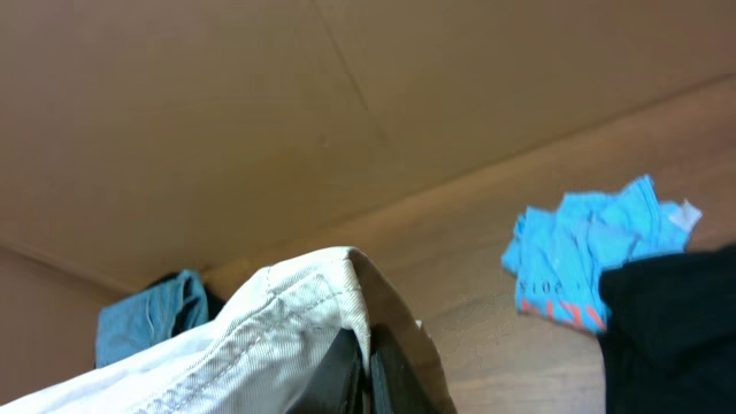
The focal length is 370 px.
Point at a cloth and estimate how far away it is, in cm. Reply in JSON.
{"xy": [604, 230], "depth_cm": 51.0}
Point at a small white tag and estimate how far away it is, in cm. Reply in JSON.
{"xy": [685, 217], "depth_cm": 50.2}
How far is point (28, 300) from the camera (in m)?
0.852
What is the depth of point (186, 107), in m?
0.607
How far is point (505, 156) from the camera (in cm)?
72.2
